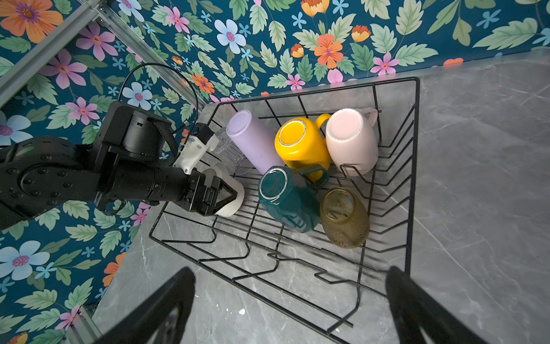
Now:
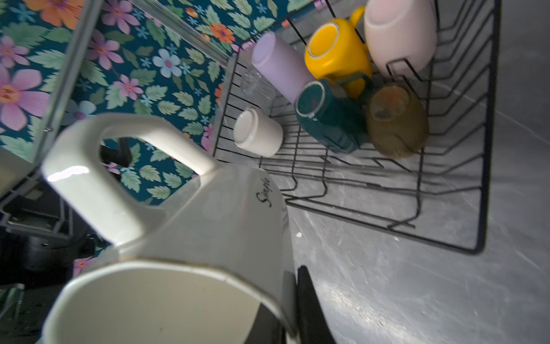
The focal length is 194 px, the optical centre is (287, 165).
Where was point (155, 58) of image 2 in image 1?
[125, 89]
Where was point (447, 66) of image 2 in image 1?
[385, 174]
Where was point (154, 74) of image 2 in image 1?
[118, 104]
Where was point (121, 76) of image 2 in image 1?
[78, 99]
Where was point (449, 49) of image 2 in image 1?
[387, 162]
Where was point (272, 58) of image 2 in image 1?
[246, 133]
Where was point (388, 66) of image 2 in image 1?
[341, 166]
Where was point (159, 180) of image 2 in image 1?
[86, 217]
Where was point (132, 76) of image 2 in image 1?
[91, 101]
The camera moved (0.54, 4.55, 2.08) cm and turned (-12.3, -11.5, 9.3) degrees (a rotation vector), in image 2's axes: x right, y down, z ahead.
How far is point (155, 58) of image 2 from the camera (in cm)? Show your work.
Same point in image 1: (125, 89)
Lens distortion: small, but non-square pixels can throw off triangulation
Depth: about 66.1 cm
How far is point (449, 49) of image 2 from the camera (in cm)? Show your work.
Same point in image 1: (387, 162)
Lens distortion: small, but non-square pixels can throw off triangulation
Depth: about 28.5 cm
